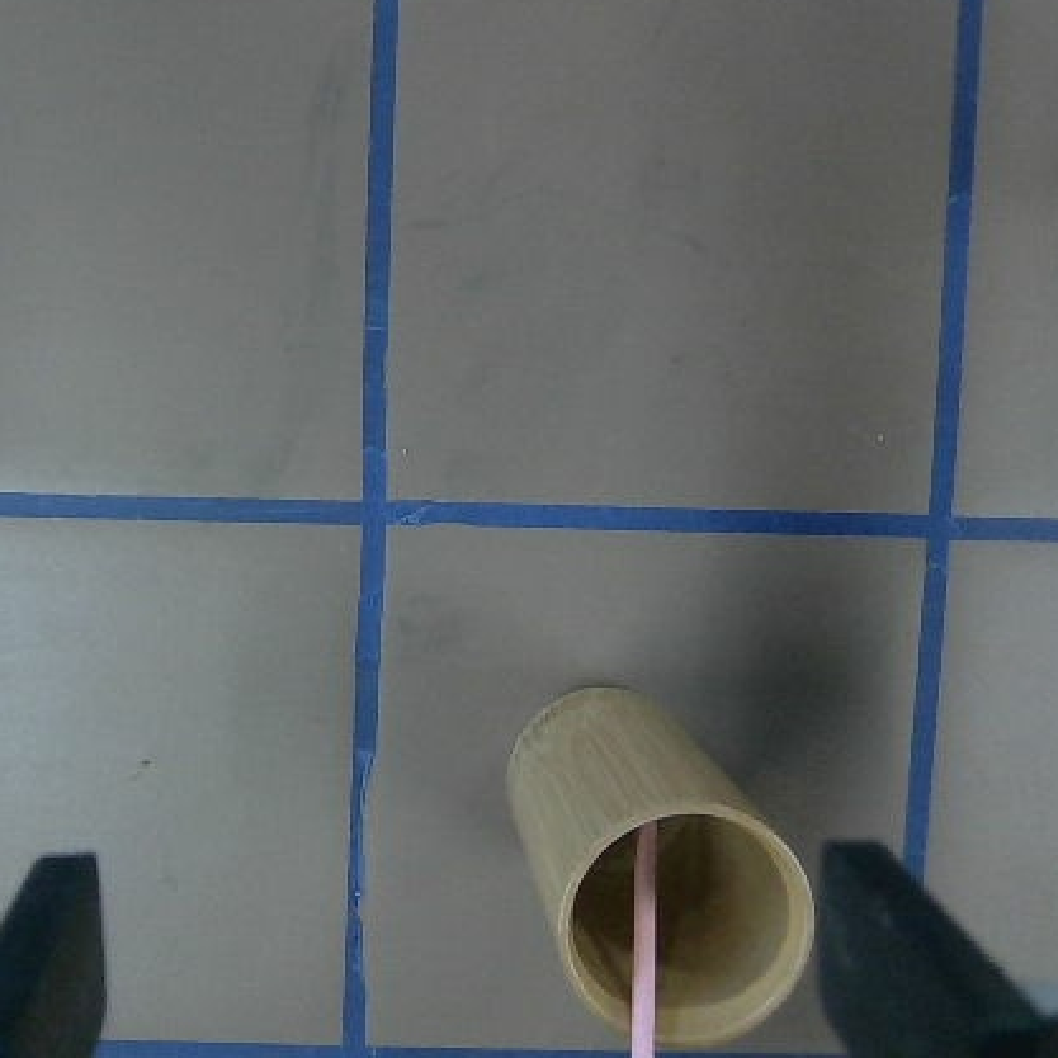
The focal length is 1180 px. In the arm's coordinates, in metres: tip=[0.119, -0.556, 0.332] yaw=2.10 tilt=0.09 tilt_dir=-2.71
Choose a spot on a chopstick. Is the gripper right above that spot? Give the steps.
Chopstick: at (645, 957)
Spot straight below the gripper: (391, 569)
Offset right in the image ≈ 0.080 m
Offset up in the image ≈ -0.121 m
Image right, in the arm's axes = (cos(yaw), sin(yaw)) = (cos(2.10), sin(2.10)) = (-0.505, 0.863)
Image up, in the arm's axes = (-sin(yaw), cos(yaw)) = (-0.863, -0.505)
Move = offset right × image right + offset up × image up = 0.080 × (-0.505, 0.863) + (-0.121) × (-0.863, -0.505) = (0.064, 0.130) m
New position = tip + move = (0.119, -0.556) + (0.064, 0.130) = (0.183, -0.426) m
Distance to move = √(0.064² + 0.130²) = 0.145 m
Lined up (within 0.02 m)? 0.145 ≥ 0.02, so no
